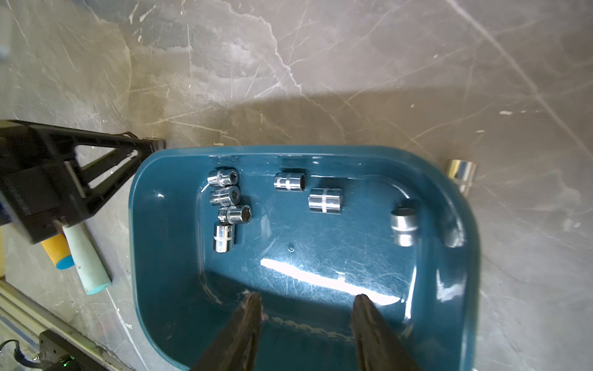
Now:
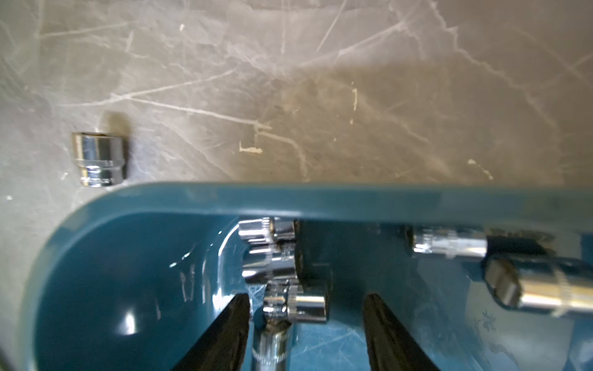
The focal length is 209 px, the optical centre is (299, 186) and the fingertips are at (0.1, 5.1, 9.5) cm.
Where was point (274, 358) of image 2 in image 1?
[223, 238]
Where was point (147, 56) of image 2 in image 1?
[174, 100]
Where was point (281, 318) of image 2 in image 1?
[227, 222]
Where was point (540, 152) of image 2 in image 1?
[337, 141]
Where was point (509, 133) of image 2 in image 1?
[324, 132]
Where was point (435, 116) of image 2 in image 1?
[294, 125]
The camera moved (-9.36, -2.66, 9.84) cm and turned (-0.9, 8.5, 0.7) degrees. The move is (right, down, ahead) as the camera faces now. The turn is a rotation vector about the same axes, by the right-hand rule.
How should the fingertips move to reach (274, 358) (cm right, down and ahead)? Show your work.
In image 1: (223, 238)
Lens distortion: small
Without the rotation = (223, 238) rotated by (0.9, -8.5, -0.7) degrees = (187, 239)
Parallax in y = 239 - 358 = -119 px
Pixels from centre = 239 - 186 = 53 px
Depth = (focal length * move down - pixels from centre * move ahead) / parallax = (209 * (-2.66) - 53 * 9.84) / (-119) = (-555.94 - 521.52) / (-119) = -1077.46 / (-119) = 9.1 cm
Right of the camera ~ -1.1 cm
Down from the camera ~ 7.0 cm
From the fingertips = (right, down, depth) - fingertips = (-1.1, 7.0, 9.1) - (0.1, 5.1, 9.5) = (-1.2, 1.9, -0.4) cm
Would closing now pinch that exact spot? maybe
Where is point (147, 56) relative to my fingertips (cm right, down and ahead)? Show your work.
In image 1: (174, 100)
Lens distortion: small, but non-square pixels can throw off triangulation
Depth ~ 11.5 cm
Right of the camera ~ -8.5 cm
Down from the camera ~ -6.7 cm
From the fingertips = (right, down, depth) - fingertips = (-8.5, -6.7, 11.5) - (0.1, 5.1, 9.5) = (-8.6, -11.8, 2.0) cm
Would closing now pinch that exact spot? no
